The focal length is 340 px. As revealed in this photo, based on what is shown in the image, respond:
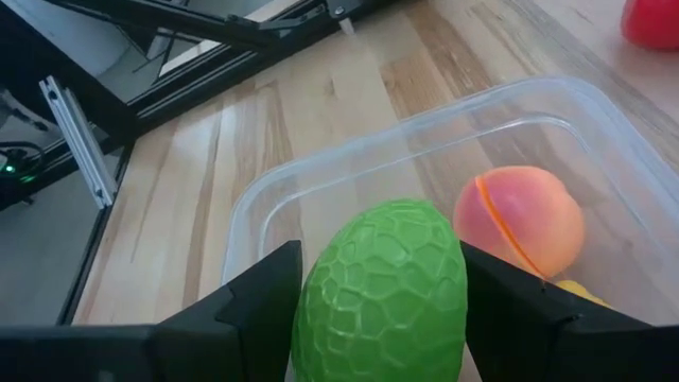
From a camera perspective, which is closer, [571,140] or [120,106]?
[571,140]

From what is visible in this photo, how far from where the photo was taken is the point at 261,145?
32.0 cm

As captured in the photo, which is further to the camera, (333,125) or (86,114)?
(86,114)

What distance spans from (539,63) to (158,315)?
32.9 cm

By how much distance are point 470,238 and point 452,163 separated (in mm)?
84

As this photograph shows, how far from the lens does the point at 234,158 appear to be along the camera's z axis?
32.8 cm

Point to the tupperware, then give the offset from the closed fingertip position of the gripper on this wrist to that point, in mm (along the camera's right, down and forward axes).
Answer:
[350,150], offset (-6, -39, 58)

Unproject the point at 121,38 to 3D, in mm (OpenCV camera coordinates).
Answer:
(-2085, -1471, 3243)

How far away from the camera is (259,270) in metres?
0.08

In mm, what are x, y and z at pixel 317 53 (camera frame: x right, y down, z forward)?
(-25, -150, 369)

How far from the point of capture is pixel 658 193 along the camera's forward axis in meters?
0.10

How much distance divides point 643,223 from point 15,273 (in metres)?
0.57

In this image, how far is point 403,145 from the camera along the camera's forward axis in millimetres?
162

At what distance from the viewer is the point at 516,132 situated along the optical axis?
0.21 metres

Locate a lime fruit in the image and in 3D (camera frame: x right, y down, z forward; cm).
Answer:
(384,292), at (0.9, 2.1, 7.2)

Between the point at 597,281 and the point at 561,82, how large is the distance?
0.09 metres

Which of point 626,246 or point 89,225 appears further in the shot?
point 89,225

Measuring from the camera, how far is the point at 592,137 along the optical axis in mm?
125

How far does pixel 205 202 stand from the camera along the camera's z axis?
0.31 meters
